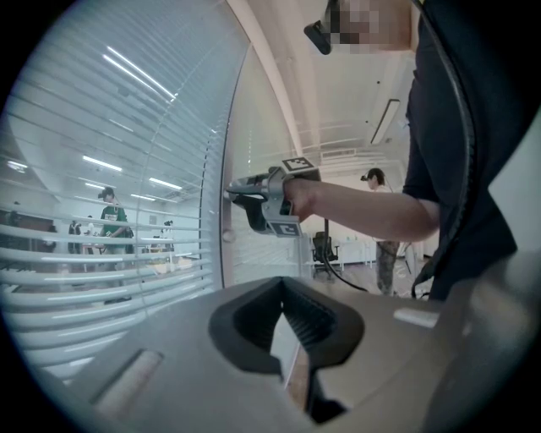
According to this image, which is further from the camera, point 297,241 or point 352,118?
point 352,118

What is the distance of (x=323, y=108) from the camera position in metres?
1.867

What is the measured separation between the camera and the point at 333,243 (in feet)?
9.330

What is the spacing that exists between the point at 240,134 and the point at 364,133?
10.386ft

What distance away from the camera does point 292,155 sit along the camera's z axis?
1.415 m

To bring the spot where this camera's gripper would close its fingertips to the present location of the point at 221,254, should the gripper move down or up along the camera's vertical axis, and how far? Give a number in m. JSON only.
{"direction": "down", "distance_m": 0.035}

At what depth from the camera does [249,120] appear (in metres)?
0.464

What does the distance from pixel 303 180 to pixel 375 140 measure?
2.698 meters

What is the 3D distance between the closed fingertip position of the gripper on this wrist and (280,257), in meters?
0.598

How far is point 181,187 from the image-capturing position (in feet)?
0.671

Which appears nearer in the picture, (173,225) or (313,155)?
(173,225)

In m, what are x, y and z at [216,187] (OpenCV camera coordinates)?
(-0.134, -0.063, 0.281)

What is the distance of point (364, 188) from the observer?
280.2 cm

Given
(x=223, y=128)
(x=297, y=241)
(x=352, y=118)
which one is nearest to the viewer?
(x=223, y=128)

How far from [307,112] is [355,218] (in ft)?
8.805

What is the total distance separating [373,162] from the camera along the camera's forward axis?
2.370m

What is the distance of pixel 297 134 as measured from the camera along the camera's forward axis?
2.453 meters

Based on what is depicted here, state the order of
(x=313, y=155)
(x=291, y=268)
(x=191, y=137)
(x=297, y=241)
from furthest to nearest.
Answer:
(x=313, y=155)
(x=297, y=241)
(x=291, y=268)
(x=191, y=137)

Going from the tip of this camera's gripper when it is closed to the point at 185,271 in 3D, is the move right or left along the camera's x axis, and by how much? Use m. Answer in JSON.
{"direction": "left", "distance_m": 0.167}

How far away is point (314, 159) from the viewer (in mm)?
2991

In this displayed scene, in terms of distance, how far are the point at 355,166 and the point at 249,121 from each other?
10.025 feet

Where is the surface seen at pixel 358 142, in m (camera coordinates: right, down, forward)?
(2.023, -1.714, 2.494)

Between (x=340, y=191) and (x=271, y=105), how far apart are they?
3.181 feet

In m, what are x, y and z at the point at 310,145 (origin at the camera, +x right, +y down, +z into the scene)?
(0.888, -1.663, 2.838)

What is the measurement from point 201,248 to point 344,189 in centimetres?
29.1

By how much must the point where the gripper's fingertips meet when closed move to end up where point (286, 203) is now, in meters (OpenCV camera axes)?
(0.014, -0.072, 0.105)

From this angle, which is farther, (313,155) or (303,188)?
(313,155)
